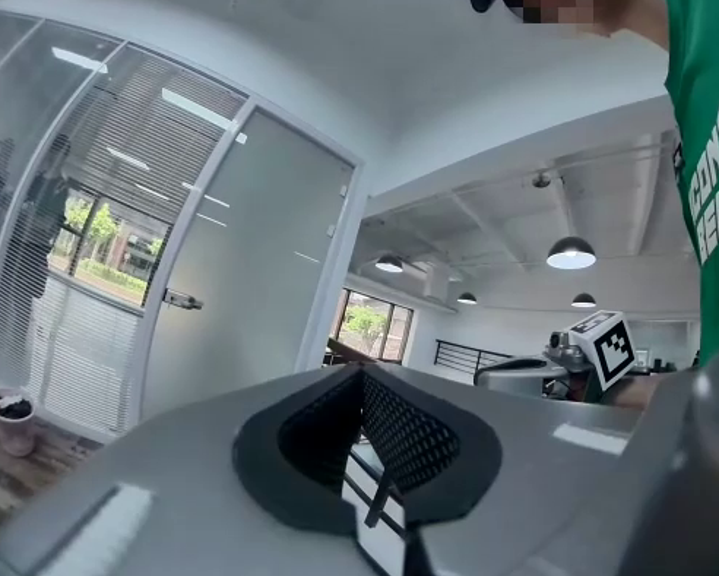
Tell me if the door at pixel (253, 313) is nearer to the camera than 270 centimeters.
Yes
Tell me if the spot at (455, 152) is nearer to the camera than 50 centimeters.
No
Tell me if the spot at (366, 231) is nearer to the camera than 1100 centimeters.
Yes
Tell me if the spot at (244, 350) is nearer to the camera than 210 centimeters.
Yes
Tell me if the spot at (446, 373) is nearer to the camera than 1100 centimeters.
Yes
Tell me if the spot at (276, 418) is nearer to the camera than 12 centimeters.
Yes
